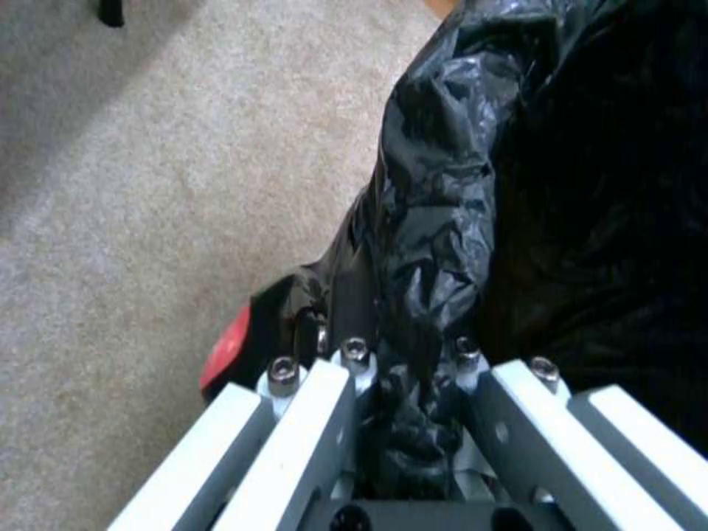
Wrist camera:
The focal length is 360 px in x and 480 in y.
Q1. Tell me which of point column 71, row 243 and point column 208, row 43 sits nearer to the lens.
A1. point column 71, row 243

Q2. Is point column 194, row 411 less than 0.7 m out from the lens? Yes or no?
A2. yes

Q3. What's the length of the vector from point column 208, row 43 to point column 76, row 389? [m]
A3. 0.380 m

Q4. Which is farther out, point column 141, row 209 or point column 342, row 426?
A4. point column 141, row 209

